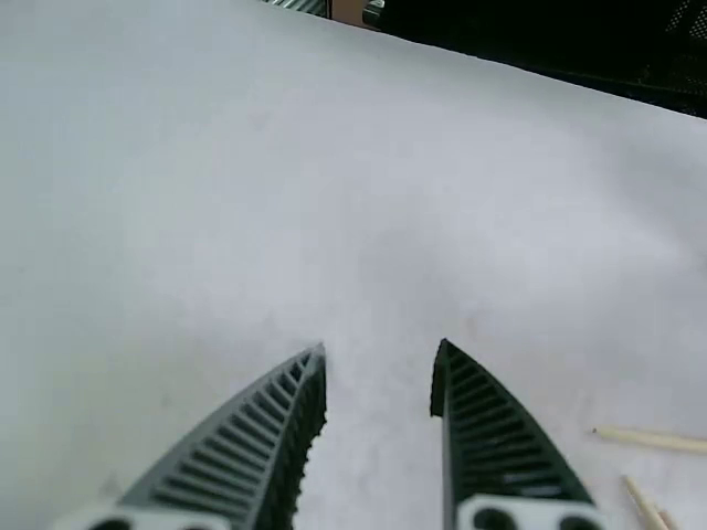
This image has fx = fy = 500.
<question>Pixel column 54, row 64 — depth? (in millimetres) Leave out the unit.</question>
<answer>325</answer>
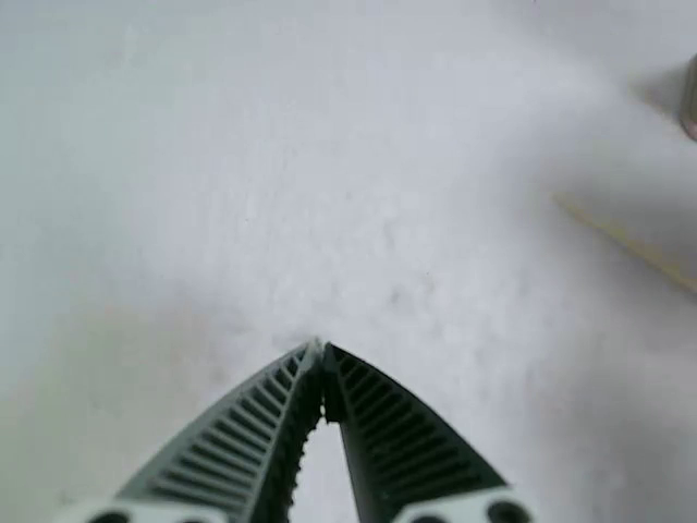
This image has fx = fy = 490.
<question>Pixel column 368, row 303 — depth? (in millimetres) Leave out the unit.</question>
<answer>209</answer>
